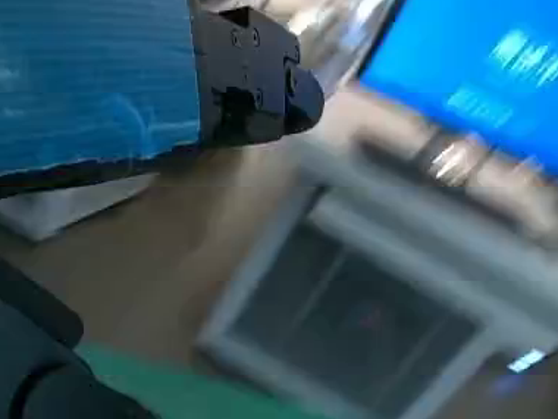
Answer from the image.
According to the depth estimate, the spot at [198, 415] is 0.401 m from the camera.
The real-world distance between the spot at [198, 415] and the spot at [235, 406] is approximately 0.036 m.
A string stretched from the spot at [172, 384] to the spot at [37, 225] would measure 1.182 m.
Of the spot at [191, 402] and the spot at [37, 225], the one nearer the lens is the spot at [191, 402].
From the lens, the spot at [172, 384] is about 0.412 m away.
